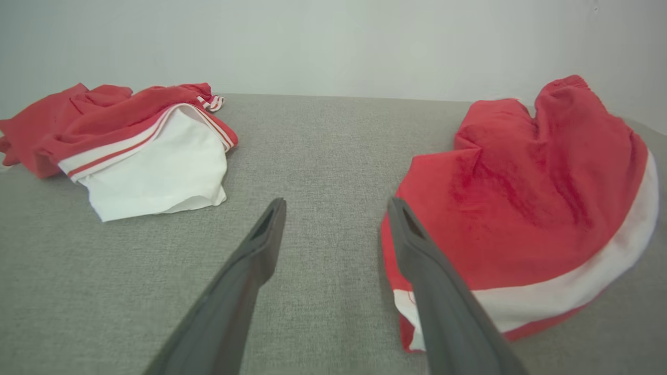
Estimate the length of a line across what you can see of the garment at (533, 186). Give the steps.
True size ~ 20.6 cm
Edge pixels: (472, 105), (608, 284)
Size in the image = sqrt((608 - 472)**2 + (284 - 105)**2) = 225 px
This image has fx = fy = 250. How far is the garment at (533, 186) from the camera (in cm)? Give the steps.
Distance from the camera = focal length * true size / size in the image = 250 * 20.6 / 225 = 22.9 cm
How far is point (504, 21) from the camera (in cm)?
53.9
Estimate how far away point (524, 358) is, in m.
0.14
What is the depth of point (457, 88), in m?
0.62
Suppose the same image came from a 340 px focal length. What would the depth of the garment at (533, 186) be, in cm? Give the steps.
Distance from the camera = focal length * true size / size in the image = 340 * 20.6 / 225 = 31.1 cm
